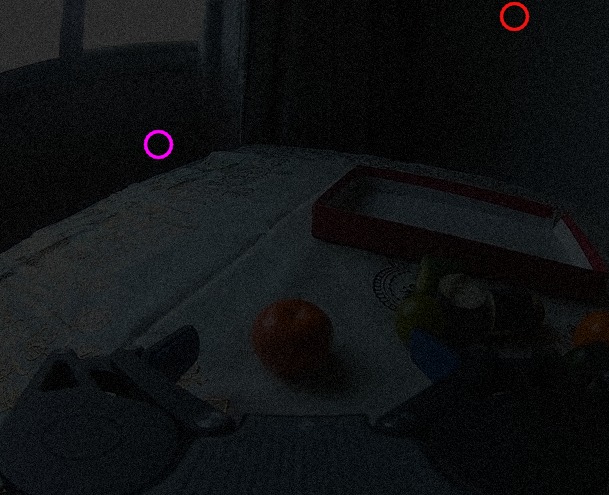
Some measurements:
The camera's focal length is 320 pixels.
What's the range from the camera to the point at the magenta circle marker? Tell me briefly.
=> Looks like 30.7 inches.
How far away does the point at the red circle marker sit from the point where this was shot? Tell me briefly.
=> The point at the red circle marker sits about 30.5 inches away.
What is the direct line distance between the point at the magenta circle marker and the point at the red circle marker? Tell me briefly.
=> Around 53.2 inches, point to point.
